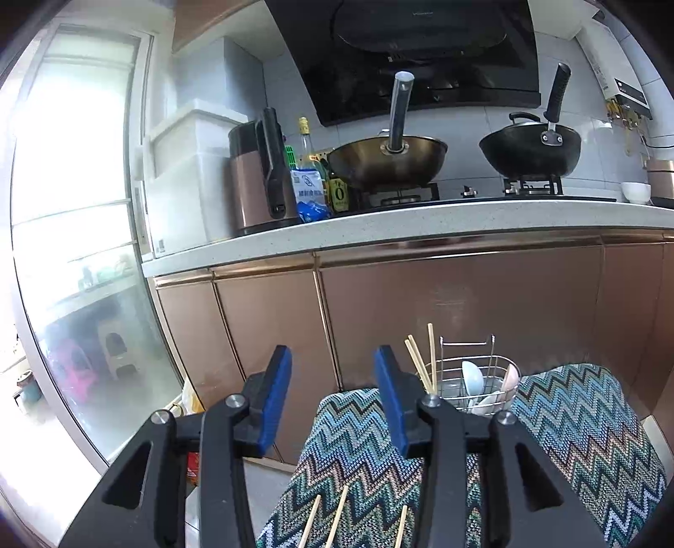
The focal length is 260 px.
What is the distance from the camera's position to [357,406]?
1.488 ft

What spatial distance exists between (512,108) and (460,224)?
2.734ft

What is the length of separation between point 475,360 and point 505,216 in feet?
0.882

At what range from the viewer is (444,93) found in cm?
68.3

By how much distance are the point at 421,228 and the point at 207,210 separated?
17.36 inches

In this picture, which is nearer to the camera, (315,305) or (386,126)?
(315,305)

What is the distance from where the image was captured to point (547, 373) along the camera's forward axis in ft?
1.191

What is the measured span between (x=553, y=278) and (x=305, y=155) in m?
0.728

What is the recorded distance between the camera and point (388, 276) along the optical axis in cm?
42.7

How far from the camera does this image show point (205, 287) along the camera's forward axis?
56.0 centimetres

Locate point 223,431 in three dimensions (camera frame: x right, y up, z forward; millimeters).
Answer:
(-32, -43, 62)

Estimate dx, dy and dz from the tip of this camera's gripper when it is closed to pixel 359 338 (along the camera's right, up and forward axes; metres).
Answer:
(0.049, -0.068, 0.350)

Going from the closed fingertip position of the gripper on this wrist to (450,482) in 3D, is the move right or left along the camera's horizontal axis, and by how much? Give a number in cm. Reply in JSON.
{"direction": "right", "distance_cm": 3.0}

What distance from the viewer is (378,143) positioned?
19.50 inches

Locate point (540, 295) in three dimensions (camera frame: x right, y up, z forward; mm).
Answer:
(367, -21, 352)

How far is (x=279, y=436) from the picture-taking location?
0.660m

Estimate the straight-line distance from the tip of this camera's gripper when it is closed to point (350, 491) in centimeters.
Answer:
29.3

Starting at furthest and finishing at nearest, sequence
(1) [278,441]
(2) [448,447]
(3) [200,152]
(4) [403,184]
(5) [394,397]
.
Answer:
(1) [278,441] > (4) [403,184] > (3) [200,152] > (5) [394,397] > (2) [448,447]

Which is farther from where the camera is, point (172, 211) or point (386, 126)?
point (386, 126)

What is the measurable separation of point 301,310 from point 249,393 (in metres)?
0.417

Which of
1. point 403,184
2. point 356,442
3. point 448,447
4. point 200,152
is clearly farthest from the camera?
point 403,184

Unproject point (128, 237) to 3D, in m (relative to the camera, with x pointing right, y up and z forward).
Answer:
(-0.762, 0.170, 0.726)

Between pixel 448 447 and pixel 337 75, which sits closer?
pixel 448 447

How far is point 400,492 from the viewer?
256 millimetres

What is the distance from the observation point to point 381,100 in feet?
2.499

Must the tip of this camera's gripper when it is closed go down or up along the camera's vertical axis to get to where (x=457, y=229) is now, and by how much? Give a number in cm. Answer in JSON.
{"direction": "up", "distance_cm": 11.8}

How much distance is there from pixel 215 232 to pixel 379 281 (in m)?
0.372
